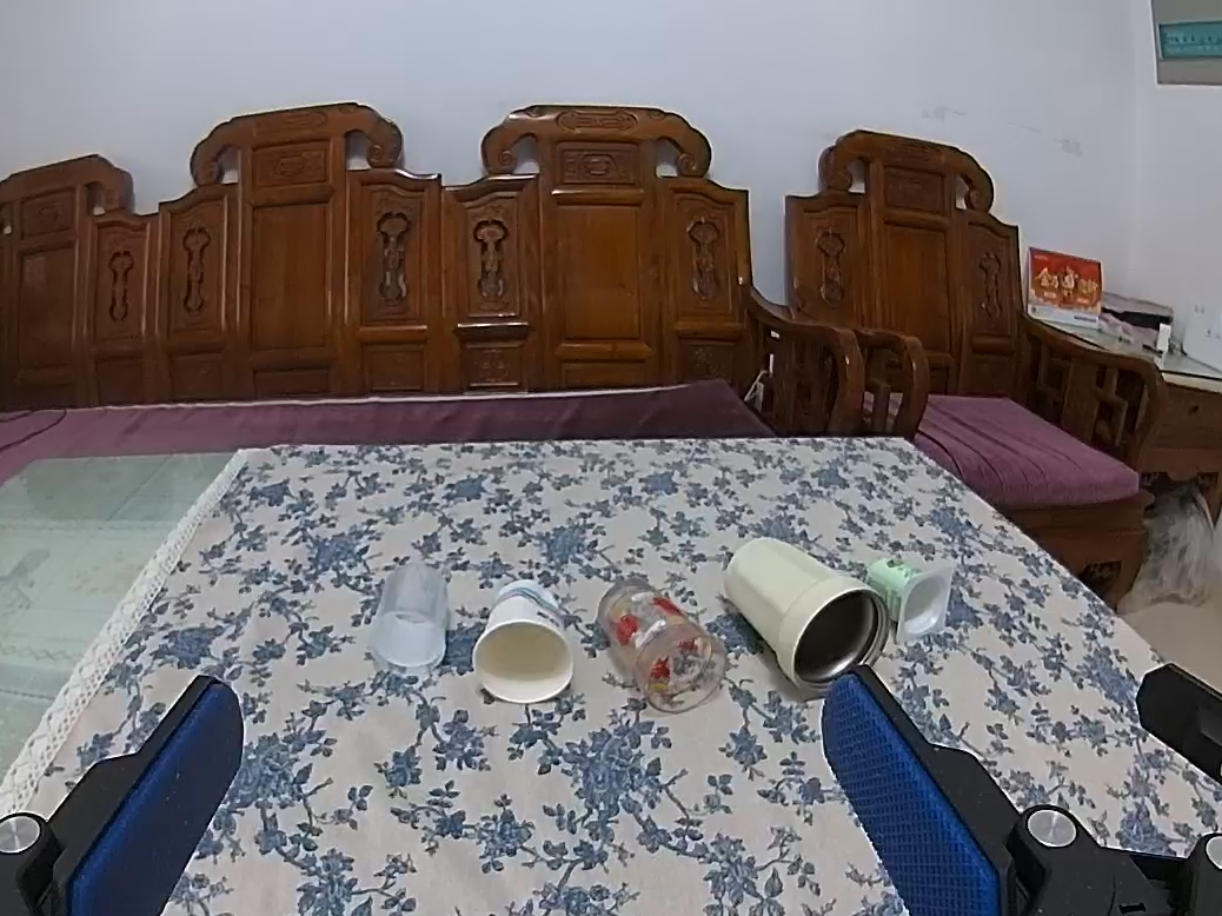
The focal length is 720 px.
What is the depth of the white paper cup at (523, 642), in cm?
50.3
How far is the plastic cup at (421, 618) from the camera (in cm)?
57.0
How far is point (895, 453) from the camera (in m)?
0.964
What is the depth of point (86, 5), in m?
1.336
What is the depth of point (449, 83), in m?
1.489
